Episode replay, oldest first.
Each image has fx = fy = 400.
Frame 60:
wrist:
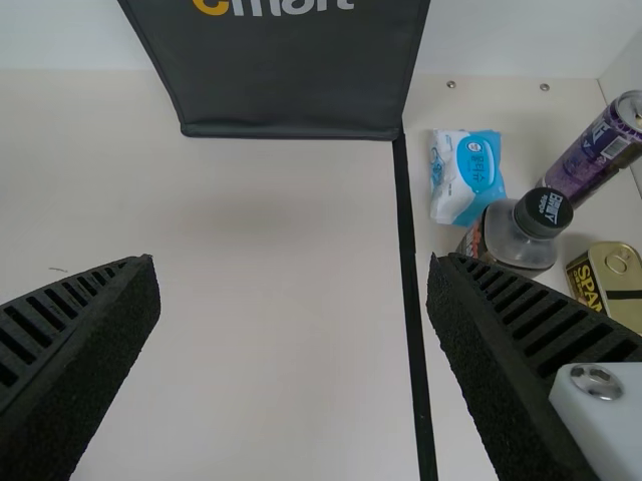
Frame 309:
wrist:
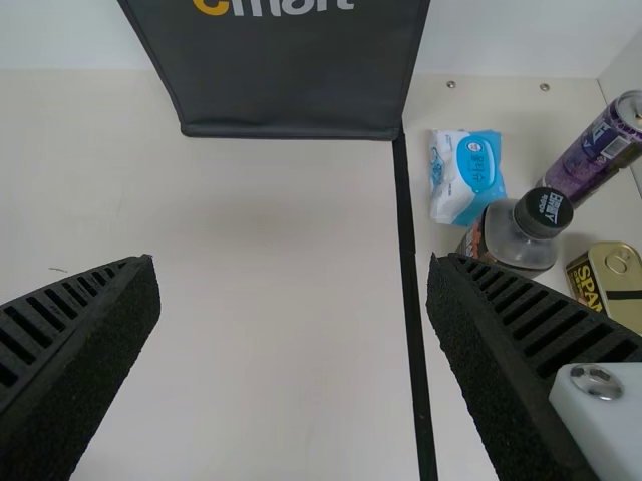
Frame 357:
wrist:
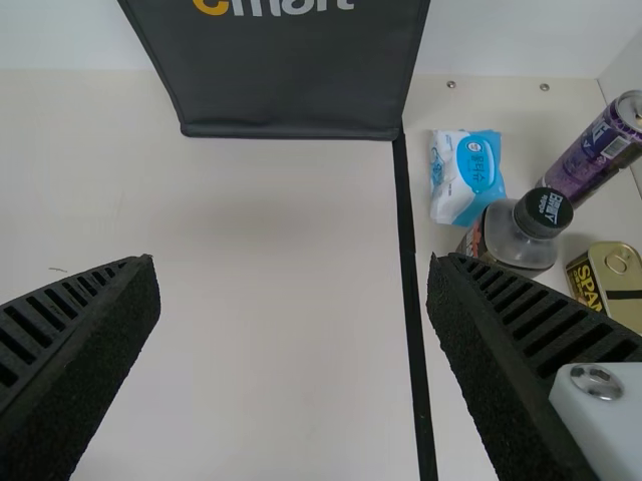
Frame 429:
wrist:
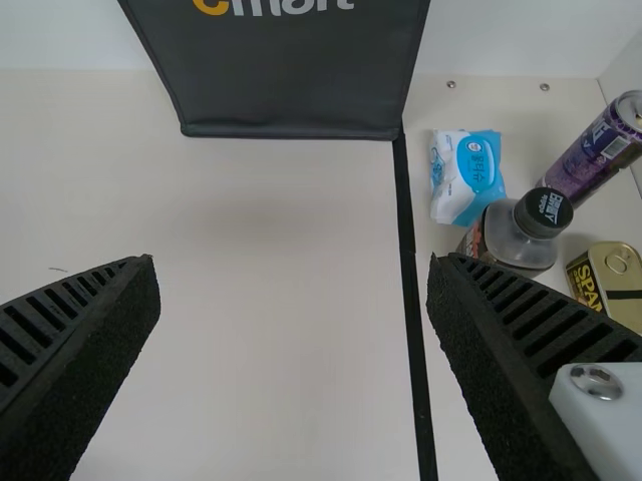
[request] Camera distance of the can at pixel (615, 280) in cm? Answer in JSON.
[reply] {"value_cm": 41.9}
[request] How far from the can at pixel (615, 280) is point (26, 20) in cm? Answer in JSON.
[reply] {"value_cm": 80.2}
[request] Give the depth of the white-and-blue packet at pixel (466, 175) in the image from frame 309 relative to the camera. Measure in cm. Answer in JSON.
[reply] {"value_cm": 45.9}
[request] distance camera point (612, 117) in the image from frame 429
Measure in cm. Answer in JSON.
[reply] {"value_cm": 38.3}
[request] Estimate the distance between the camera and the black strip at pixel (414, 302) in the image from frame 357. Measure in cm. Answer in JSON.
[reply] {"value_cm": 44.9}
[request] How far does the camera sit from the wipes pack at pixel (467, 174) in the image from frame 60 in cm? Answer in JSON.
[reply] {"value_cm": 45.9}
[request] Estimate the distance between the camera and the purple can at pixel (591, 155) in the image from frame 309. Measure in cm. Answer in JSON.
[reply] {"value_cm": 41.6}
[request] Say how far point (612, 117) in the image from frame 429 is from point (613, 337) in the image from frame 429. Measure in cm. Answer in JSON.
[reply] {"value_cm": 41.1}
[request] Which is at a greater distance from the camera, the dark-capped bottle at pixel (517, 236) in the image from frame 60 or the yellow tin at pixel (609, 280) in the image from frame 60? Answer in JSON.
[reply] {"value": "yellow tin"}
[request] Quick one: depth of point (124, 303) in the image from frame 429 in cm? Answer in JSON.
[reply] {"value_cm": 9.2}
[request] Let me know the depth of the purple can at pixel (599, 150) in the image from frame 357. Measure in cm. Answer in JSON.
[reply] {"value_cm": 40.6}
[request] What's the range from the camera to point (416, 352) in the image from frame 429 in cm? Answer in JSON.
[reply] {"value_cm": 42.5}
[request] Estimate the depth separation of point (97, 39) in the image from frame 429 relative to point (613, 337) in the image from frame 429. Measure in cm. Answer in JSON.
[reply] {"value_cm": 48.5}
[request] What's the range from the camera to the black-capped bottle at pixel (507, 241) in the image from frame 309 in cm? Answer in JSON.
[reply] {"value_cm": 33.9}
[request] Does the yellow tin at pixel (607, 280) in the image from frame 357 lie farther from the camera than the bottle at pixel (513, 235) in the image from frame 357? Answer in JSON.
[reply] {"value": true}
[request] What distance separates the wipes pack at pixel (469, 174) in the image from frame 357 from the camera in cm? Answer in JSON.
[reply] {"value_cm": 45.9}
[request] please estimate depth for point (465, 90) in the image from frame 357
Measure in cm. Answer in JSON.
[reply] {"value_cm": 59.3}
